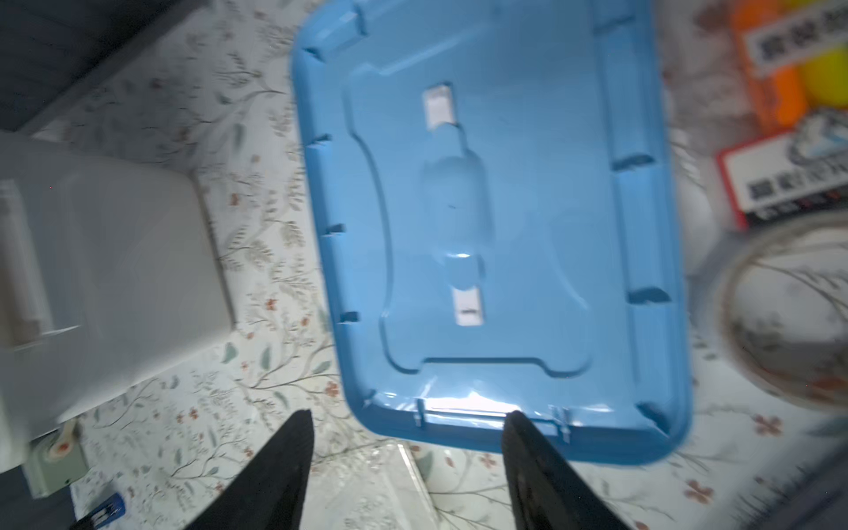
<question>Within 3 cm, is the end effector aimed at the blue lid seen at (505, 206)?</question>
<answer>no</answer>
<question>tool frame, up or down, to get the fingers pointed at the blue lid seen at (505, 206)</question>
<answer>up</answer>
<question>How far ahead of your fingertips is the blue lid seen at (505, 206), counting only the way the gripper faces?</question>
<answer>13.7 cm</answer>
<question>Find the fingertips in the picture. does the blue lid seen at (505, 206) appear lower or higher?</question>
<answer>higher</answer>
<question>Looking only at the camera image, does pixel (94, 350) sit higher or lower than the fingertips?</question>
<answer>higher</answer>
